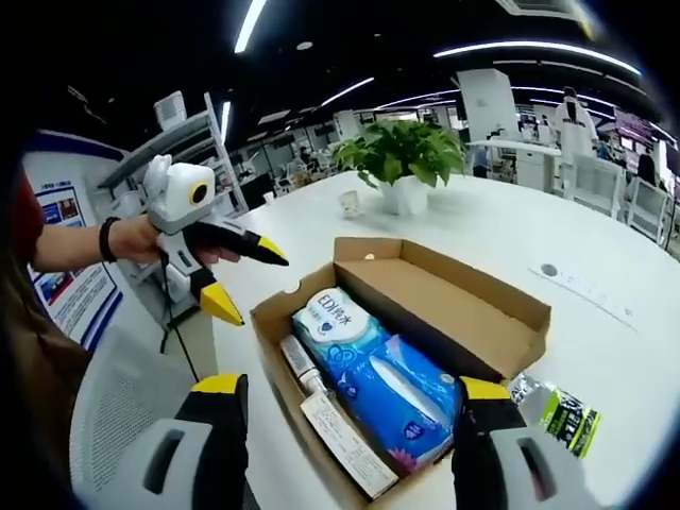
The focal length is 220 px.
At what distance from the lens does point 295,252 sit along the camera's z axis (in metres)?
0.638

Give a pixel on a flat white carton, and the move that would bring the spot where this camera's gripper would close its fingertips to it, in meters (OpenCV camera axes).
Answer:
[345,441], offset (-0.015, 0.088, 0.026)

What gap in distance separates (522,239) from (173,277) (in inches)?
25.24

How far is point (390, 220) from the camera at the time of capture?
2.171 ft

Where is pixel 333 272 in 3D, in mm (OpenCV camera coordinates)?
(-26, -3, 360)

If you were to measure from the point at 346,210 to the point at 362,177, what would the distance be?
13.2 centimetres

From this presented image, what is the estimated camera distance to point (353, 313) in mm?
283

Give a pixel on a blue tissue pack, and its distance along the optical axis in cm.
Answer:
(398, 398), 18.2 cm

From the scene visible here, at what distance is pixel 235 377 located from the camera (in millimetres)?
90

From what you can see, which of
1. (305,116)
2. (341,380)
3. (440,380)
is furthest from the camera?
(305,116)

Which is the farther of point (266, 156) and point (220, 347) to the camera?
point (266, 156)

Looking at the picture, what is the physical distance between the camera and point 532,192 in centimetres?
63.3

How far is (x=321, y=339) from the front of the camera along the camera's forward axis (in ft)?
0.869

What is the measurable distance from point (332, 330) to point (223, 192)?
215.6 centimetres

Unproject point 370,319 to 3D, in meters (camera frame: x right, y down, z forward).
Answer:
(0.026, 0.056, 0.276)

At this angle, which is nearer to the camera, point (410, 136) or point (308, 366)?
point (308, 366)

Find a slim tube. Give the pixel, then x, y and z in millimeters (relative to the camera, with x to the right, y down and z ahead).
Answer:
(301,367), at (-64, 122, 273)

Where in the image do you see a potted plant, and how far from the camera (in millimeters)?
[402,159], 532 millimeters

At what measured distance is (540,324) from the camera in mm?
213

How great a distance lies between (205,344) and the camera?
1.544 m

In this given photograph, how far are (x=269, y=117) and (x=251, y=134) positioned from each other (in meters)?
0.918

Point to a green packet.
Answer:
(558, 409)
